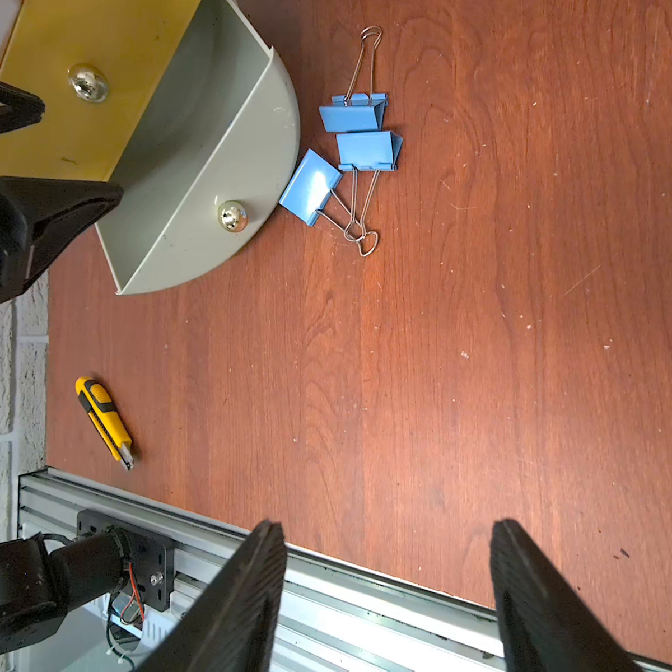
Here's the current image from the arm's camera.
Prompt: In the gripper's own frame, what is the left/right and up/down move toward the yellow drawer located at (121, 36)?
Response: 18.7 centimetres to the left, 14.1 centimetres up

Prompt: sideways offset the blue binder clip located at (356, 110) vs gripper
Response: 2.9 centimetres to the left

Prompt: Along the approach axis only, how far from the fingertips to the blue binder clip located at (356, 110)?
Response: 27.0 centimetres

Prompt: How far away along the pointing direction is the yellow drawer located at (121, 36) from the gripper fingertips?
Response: 25.0 centimetres

